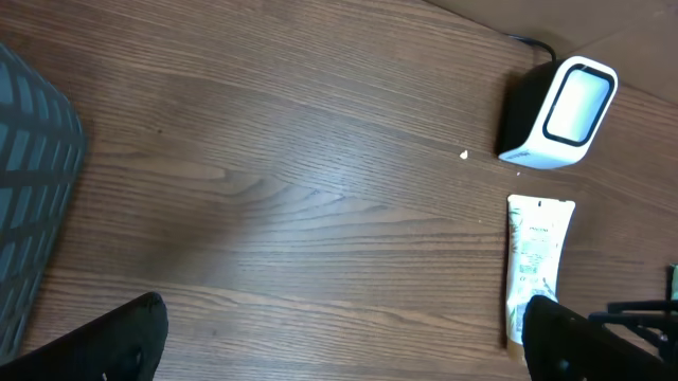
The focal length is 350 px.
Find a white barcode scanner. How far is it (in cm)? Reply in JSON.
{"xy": [561, 96], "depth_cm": 38.1}
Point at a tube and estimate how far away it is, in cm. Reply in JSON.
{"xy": [540, 216], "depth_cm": 46.8}
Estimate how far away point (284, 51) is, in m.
0.37
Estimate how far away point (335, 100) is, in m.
0.39
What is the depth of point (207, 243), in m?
0.35
